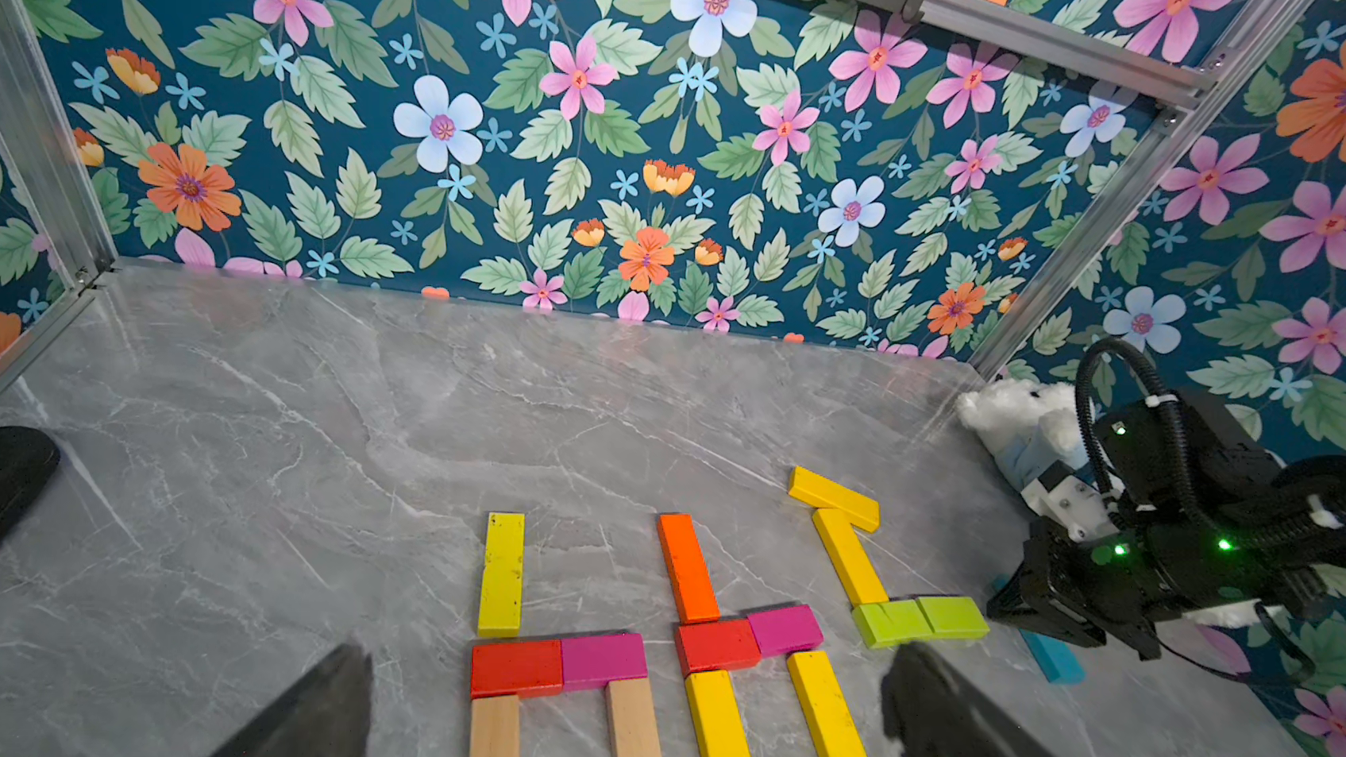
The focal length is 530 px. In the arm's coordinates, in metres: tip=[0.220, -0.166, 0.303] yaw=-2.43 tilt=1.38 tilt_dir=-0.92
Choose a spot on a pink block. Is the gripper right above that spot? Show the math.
Pink block: at (599, 659)
Spot straight below the gripper: below the image
Offset right in the image: about 0.048 m
Offset up in the image: about 0.134 m
Image right, in the arm's axes = (cos(yaw), sin(yaw)) = (cos(-2.43), sin(-2.43)) = (-0.757, -0.653)
Image up, in the arm's axes = (-sin(yaw), cos(yaw)) = (0.653, -0.757)
Move = offset right * image right + offset up * image up = 0.048 * (-0.757, -0.653) + 0.134 * (0.653, -0.757) = (0.051, -0.133) m
Target = tip + move = (0.220, -0.166) + (0.051, -0.133) = (0.271, -0.299) m
Length of the move = sqrt(0.051^2 + (-0.133)^2) = 0.142 m
Lined up (within 0.02 m)? 0.142 >= 0.02, so no
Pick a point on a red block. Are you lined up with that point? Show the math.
Red block: at (510, 666)
Spot straight below the gripper: below the image
Offset right in the image: about -0.013 m
Offset up in the image: about 0.122 m
Image right, in the arm's axes = (cos(yaw), sin(yaw)) = (cos(-2.43), sin(-2.43)) = (-0.757, -0.653)
Image up, in the arm's axes = (-sin(yaw), cos(yaw)) = (0.653, -0.757)
Move = offset right * image right + offset up * image up = -0.013 * (-0.757, -0.653) + 0.122 * (0.653, -0.757) = (0.090, -0.084) m
Target = tip + move = (0.220, -0.166) + (0.090, -0.084) = (0.310, -0.250) m
Length of the move = sqrt(0.090^2 + (-0.084)^2) = 0.123 m
Lined up (within 0.02 m)? 0.123 >= 0.02, so no
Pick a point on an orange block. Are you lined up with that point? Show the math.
Orange block: at (679, 540)
Spot straight below the gripper: below the image
Offset right in the image: about 0.112 m
Offset up in the image: about 0.234 m
Image right, in the arm's axes = (cos(yaw), sin(yaw)) = (cos(-2.43), sin(-2.43)) = (-0.757, -0.653)
Image up, in the arm's axes = (-sin(yaw), cos(yaw)) = (0.653, -0.757)
Move = offset right * image right + offset up * image up = 0.112 * (-0.757, -0.653) + 0.234 * (0.653, -0.757) = (0.068, -0.250) m
Target = tip + move = (0.220, -0.166) + (0.068, -0.250) = (0.288, -0.416) m
Length of the move = sqrt(0.068^2 + (-0.250)^2) = 0.259 m
Lined up (within 0.02 m)? 0.259 >= 0.02, so no
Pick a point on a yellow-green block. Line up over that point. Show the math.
Yellow-green block: at (833, 729)
Spot straight below the gripper: below the image
Offset right in the image: about 0.220 m
Offset up in the image: about 0.106 m
Image right, in the arm's axes = (cos(yaw), sin(yaw)) = (cos(-2.43), sin(-2.43)) = (-0.757, -0.653)
Image up, in the arm's axes = (-sin(yaw), cos(yaw)) = (0.653, -0.757)
Move = offset right * image right + offset up * image up = 0.220 * (-0.757, -0.653) + 0.106 * (0.653, -0.757) = (-0.097, -0.224) m
Target = tip + move = (0.220, -0.166) + (-0.097, -0.224) = (0.123, -0.390) m
Length of the move = sqrt((-0.097)^2 + (-0.224)^2) = 0.244 m
Lined up before the move (within 0.02 m)? 0.244 >= 0.02, so no
